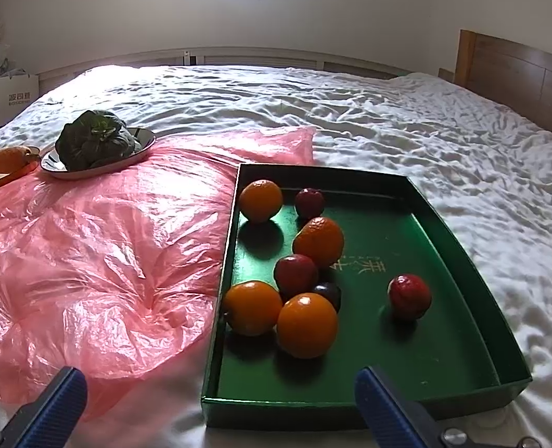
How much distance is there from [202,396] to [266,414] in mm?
34

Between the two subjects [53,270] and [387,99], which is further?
[387,99]

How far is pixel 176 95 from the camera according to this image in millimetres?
748

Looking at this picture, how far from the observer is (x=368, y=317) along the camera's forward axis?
8.95 inches

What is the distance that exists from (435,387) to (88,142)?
47.8cm

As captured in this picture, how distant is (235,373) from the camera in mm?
176

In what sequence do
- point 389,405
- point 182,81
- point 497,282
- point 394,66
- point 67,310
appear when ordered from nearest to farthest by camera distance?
point 389,405 < point 67,310 < point 497,282 < point 182,81 < point 394,66

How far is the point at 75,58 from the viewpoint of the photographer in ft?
5.344

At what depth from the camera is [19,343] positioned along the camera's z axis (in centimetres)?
14.5

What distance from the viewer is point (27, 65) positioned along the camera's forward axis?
1529 mm

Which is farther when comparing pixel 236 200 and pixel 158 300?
pixel 236 200

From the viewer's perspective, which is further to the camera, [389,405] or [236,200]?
[236,200]

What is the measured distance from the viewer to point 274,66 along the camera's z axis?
1.912m

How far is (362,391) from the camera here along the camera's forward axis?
0.099 m

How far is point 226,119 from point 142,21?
5.467ft

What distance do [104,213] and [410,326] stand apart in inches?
11.64

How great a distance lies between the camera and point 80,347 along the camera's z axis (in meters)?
0.142

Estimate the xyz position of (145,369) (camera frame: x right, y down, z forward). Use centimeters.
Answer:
(-6.4, 7.3, 13.9)

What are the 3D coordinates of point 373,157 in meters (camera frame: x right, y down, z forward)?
(0.156, -0.109, 0.489)

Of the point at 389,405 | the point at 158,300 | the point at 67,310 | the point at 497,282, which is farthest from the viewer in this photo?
the point at 497,282

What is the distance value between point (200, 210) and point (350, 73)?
6.673 ft

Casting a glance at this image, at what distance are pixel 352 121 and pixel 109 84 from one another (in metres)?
0.894

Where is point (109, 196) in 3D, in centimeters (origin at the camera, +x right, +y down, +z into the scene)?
(-17.8, -3.5, 31.4)
